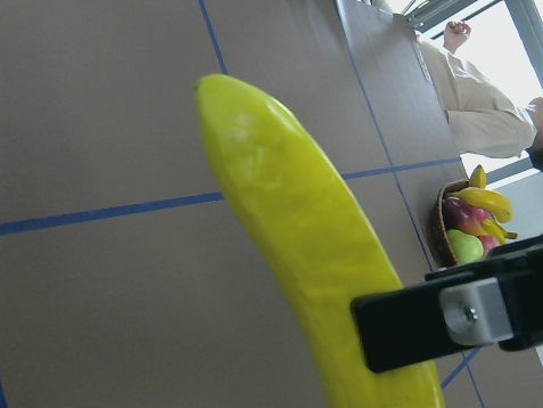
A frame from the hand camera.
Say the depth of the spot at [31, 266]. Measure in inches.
18.3 inches
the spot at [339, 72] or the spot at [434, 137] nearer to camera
The spot at [339, 72]
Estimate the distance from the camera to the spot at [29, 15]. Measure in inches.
21.7 inches
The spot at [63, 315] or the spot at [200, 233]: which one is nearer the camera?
The spot at [63, 315]
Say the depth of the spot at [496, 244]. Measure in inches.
43.6 inches
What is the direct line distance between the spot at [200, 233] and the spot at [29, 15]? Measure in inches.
11.3 inches
